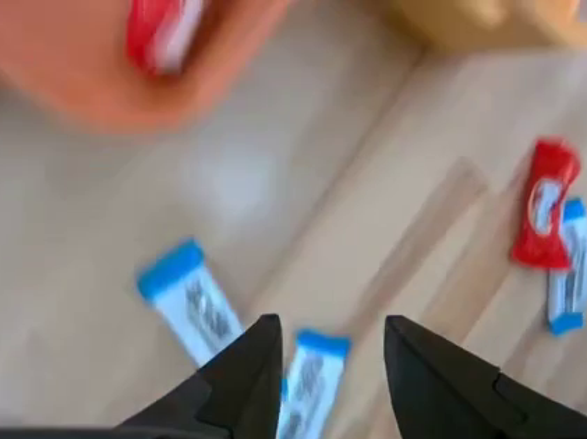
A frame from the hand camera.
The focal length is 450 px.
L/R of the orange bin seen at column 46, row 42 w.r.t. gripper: left
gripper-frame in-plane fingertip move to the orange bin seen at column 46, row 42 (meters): left 0.11 and up 0.07
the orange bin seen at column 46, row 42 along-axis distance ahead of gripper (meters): 0.10
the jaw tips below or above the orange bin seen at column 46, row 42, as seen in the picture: below
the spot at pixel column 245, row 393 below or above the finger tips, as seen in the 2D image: below
